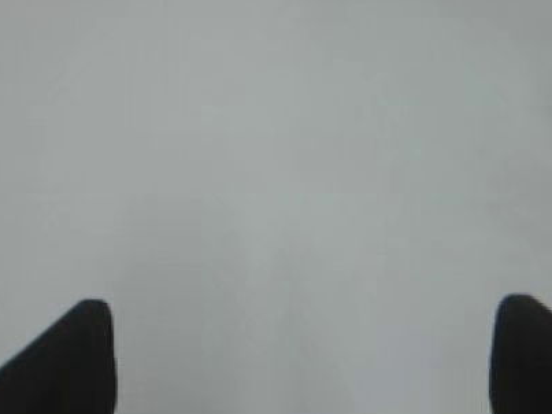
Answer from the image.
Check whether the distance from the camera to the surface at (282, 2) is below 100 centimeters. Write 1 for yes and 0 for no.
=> 1
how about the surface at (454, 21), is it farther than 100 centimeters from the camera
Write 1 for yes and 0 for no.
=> 0
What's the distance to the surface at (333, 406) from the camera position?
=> 39.8 centimeters
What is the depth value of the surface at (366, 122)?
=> 54.7 centimeters
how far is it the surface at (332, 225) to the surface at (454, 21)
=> 28.0 centimeters
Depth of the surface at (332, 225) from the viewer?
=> 48.1 centimeters
